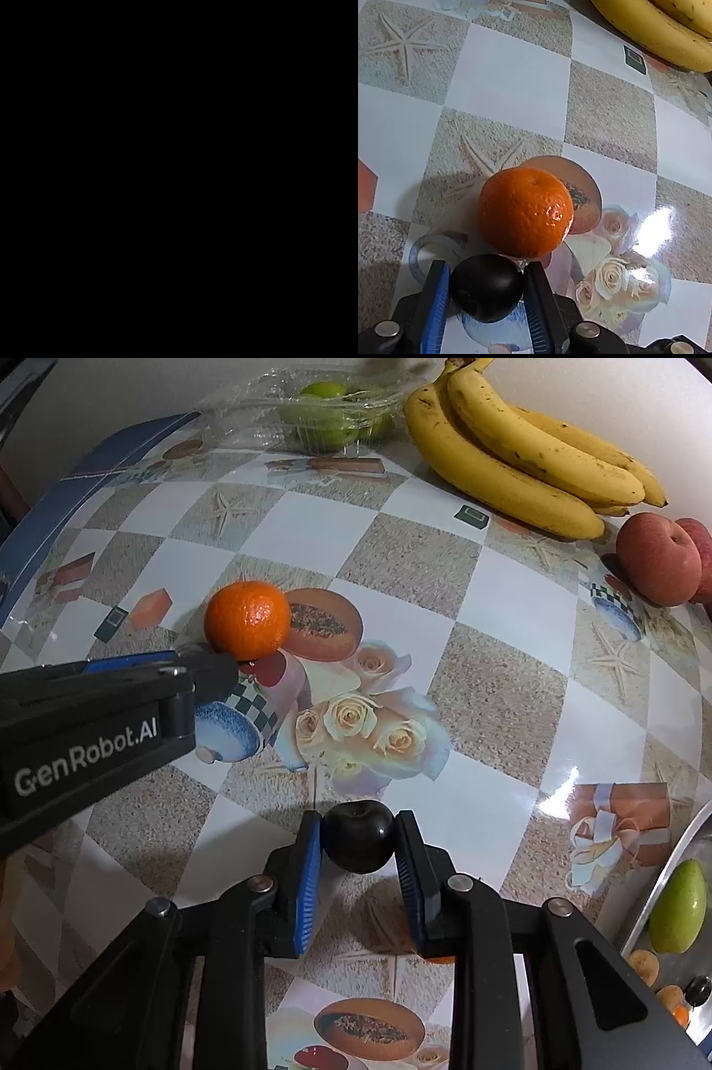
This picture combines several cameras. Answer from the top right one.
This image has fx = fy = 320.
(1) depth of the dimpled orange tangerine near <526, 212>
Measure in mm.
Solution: roughly 119 millimetres
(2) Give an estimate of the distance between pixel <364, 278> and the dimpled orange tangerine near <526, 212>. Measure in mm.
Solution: roughly 75 millimetres
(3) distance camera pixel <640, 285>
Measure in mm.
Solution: roughly 166 millimetres
